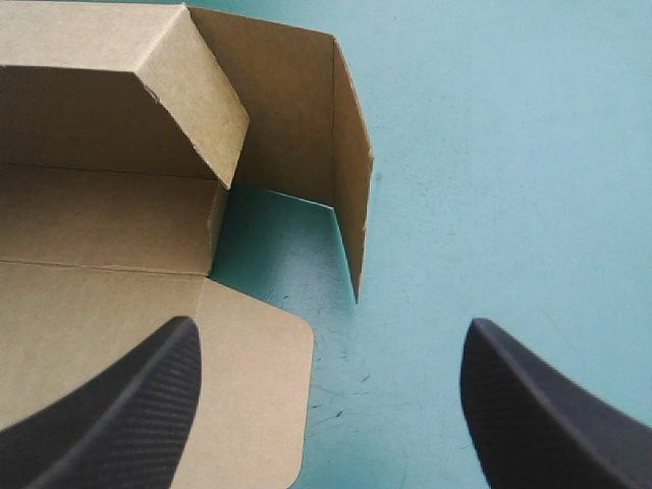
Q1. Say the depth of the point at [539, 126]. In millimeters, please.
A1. Approx. 505 millimeters

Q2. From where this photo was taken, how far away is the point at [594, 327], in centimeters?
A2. Approx. 41.0 centimeters

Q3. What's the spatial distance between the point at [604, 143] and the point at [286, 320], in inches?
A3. Approx. 13.8 inches

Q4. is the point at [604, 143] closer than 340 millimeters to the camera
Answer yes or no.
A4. No

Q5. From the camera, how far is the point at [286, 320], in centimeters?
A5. Approx. 41.3 centimeters

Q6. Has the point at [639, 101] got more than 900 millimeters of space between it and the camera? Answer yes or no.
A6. No

